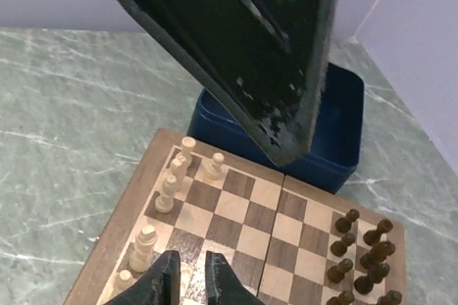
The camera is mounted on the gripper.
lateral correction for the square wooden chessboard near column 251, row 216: right
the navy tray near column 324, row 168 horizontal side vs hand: right
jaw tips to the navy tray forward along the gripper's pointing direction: 23.7 cm
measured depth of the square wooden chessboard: 41.4 cm
